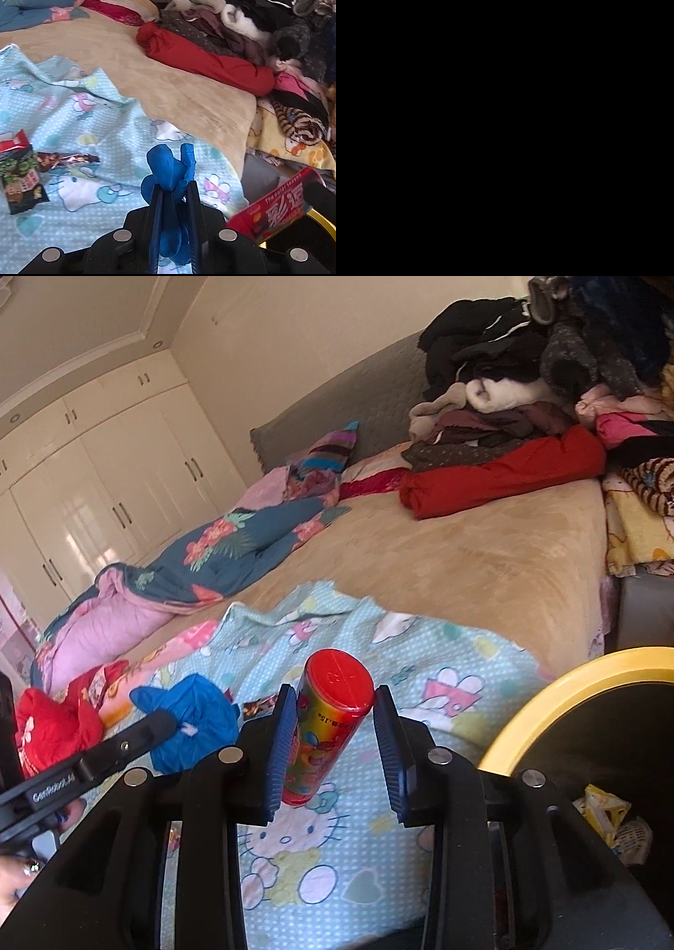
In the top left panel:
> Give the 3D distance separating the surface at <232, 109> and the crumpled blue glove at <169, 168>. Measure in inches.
It's about 21.8in.
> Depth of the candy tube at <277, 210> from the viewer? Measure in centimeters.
Estimated at 16.6cm.
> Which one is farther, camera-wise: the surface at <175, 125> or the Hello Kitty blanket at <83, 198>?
The more distant is the surface at <175, 125>.
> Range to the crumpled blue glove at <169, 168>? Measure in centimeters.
Somewhere near 11.4cm.
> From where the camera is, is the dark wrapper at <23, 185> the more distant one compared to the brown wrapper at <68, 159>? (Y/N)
N
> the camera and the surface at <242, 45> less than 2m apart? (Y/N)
Y
